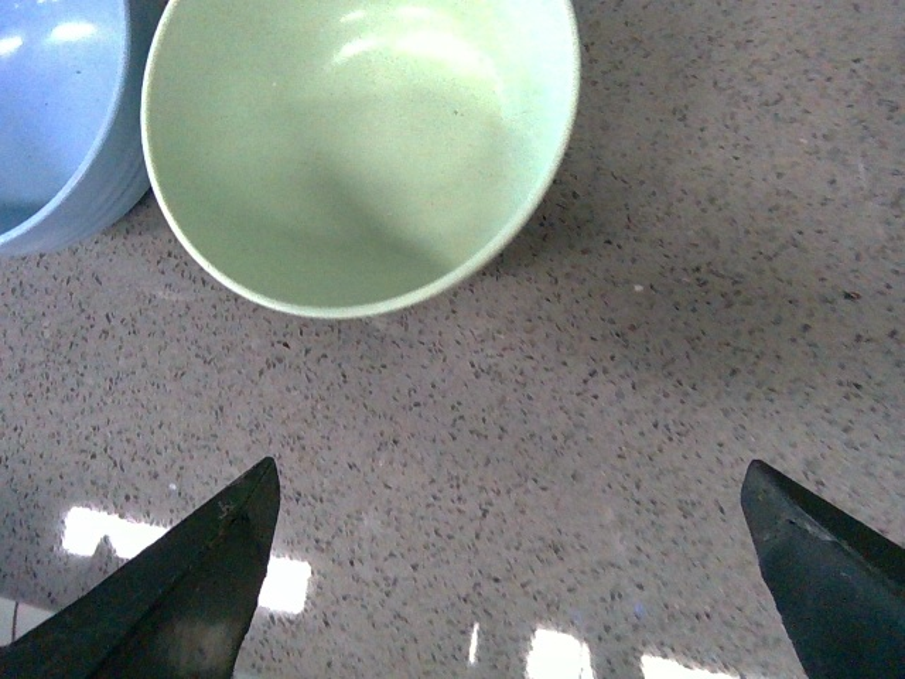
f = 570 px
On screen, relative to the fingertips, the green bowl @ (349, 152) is higher.
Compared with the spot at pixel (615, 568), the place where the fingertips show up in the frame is higher.
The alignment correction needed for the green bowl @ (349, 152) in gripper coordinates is 49 millimetres left and 25 millimetres up.
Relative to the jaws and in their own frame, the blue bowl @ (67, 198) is 132 millimetres left, 21 millimetres up and 102 millimetres forward.
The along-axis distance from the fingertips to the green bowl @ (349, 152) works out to 154 millimetres.
